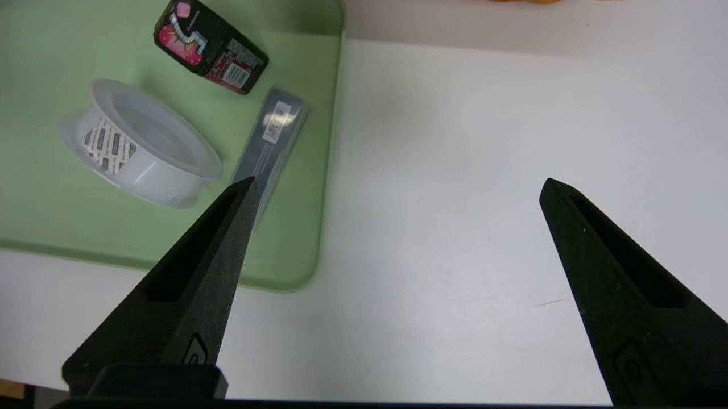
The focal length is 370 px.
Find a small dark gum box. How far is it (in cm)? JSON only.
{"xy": [211, 46], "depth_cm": 24.4}
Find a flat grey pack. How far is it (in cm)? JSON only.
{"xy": [272, 141], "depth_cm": 31.2}
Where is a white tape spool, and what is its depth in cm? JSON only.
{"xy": [139, 150], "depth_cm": 24.0}
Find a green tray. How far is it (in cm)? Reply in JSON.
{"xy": [45, 222], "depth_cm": 35.5}
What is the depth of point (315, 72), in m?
0.318
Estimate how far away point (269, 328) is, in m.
0.342
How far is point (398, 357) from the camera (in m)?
0.331
